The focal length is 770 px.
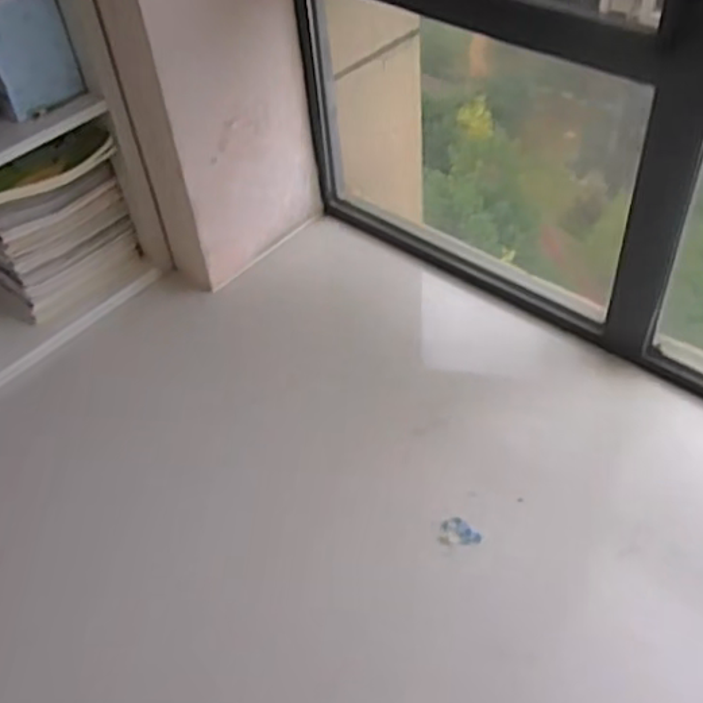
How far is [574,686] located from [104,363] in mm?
759

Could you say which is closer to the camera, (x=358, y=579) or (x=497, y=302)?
(x=358, y=579)

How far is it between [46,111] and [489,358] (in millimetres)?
706

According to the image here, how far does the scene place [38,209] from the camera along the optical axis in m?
1.08

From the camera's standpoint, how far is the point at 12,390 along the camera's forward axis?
1117mm

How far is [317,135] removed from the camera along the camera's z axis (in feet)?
4.02

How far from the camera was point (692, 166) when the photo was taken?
790 millimetres

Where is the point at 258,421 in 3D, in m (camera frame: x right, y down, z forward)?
(-0.134, 0.099, 1.171)

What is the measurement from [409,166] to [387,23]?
1.011 feet

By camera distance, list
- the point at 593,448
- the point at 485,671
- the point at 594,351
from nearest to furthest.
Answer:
1. the point at 485,671
2. the point at 593,448
3. the point at 594,351

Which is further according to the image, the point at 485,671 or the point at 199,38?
the point at 199,38

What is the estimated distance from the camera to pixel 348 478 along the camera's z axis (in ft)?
3.19

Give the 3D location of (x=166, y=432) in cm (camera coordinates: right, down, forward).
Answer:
(-26.2, 11.2, 115.2)

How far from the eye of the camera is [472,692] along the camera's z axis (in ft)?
2.72

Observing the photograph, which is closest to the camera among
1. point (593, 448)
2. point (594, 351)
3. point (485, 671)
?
point (485, 671)

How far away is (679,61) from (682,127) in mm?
83

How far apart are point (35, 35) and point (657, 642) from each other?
101.4cm

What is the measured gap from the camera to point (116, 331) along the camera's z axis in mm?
1178

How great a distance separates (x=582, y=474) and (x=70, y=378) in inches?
28.52

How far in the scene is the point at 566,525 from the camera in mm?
894

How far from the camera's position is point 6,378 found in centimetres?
112.0

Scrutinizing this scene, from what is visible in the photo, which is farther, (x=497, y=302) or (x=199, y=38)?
(x=497, y=302)

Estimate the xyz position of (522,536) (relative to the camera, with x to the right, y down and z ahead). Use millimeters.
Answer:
(201, 209, 894)
